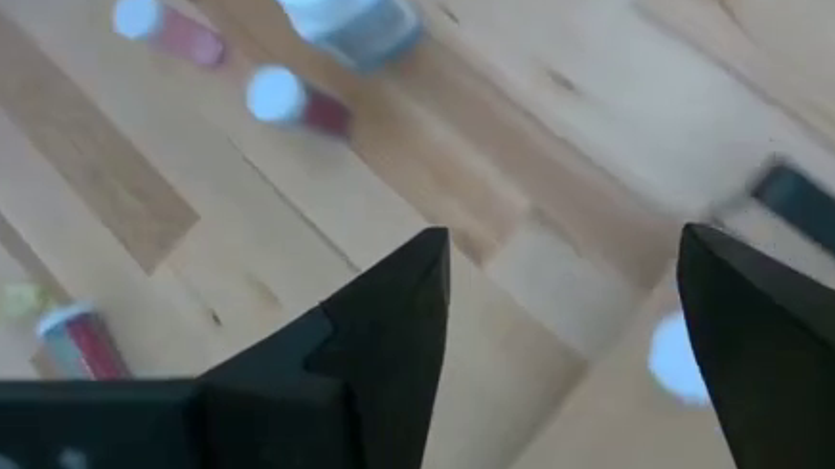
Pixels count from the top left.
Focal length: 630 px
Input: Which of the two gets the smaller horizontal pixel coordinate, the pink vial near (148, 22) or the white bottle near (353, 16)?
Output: the pink vial
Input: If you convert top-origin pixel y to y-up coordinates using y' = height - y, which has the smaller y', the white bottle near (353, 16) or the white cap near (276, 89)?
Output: the white cap
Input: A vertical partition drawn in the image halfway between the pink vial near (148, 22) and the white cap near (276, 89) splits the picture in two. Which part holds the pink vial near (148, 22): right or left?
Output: left
